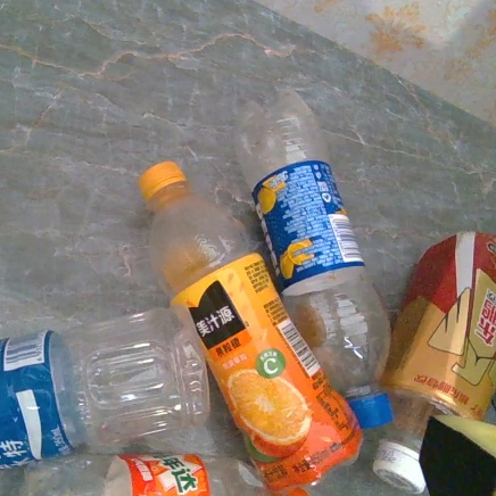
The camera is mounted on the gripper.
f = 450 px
1. If the wrist rolled 180 degrees so the camera is upside down, would the orange-label bottle seen at 171,488 show up to the left or right of the blue-capped bottle seen at 332,302?
A: right
B: left
A
2. Scanning the image column by column from right to left, which do you reach first, the orange-label bottle seen at 171,488 or the orange-juice bottle seen at 297,423?
A: the orange-juice bottle
B: the orange-label bottle
A
